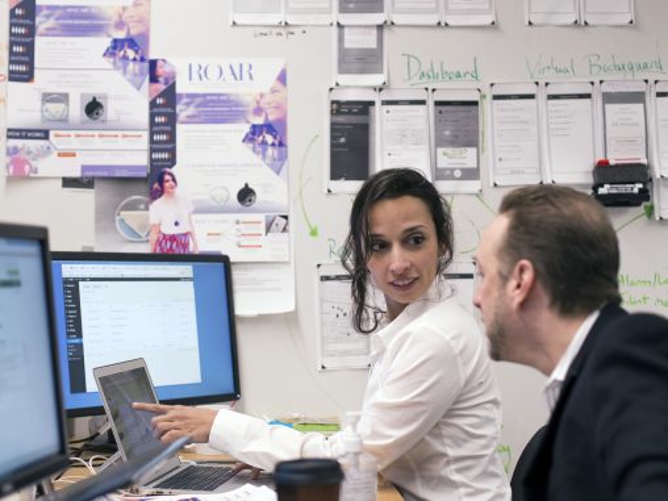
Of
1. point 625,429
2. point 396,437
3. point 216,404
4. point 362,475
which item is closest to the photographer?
point 625,429

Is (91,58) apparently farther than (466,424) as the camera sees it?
Yes

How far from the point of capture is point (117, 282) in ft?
6.62

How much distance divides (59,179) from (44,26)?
44 centimetres

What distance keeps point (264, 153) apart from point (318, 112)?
0.20m

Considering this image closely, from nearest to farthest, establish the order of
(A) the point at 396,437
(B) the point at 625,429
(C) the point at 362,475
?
(B) the point at 625,429, (C) the point at 362,475, (A) the point at 396,437

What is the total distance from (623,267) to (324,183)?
2.98 ft

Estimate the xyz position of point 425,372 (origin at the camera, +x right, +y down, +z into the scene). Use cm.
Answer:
(18, 24, 157)

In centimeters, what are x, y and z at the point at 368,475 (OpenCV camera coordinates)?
(6, 36, 130)

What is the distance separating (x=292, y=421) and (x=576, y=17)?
142 cm

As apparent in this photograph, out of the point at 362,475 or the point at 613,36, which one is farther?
the point at 613,36

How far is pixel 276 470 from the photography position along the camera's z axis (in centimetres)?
105

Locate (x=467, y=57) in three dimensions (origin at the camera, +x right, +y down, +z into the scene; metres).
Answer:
(0.39, -0.56, 2.38)

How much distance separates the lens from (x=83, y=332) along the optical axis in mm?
1962

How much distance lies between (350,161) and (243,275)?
1.47ft

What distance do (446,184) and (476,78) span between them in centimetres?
33

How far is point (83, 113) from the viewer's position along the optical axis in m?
2.26

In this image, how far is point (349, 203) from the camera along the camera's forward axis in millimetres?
2311

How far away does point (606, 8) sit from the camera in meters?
2.41

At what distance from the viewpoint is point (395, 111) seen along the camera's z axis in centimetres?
235

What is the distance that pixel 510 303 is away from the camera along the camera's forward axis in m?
1.25

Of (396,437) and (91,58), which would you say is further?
(91,58)

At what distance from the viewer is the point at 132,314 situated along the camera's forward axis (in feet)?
6.67
